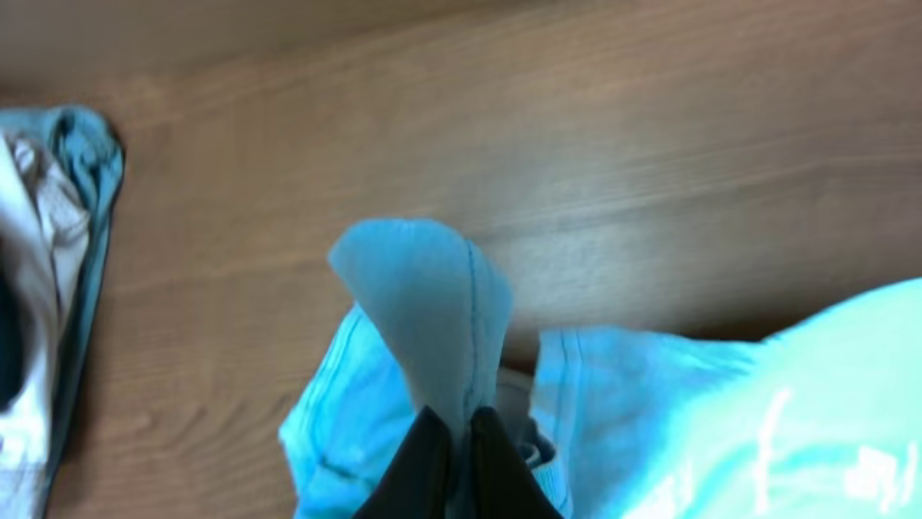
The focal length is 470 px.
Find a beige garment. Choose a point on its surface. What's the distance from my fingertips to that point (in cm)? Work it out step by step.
Where the fingertips would meet: at (458, 426), depth ≈ 9.5 cm
Beige garment: at (43, 215), depth ≈ 29.4 cm
Ahead = object depth - fingertip depth = 29.4 - 9.5 = 19.9 cm
Right of the fingertips ≈ -26.5 cm
Down from the fingertips ≈ -6.2 cm
Distance = √(ahead² + right² + down²) = √(19.9² + (-26.5)² + (-6.2)²) = 33.7 cm
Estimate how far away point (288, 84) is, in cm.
34.6
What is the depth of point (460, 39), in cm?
34.1
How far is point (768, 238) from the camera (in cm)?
31.4
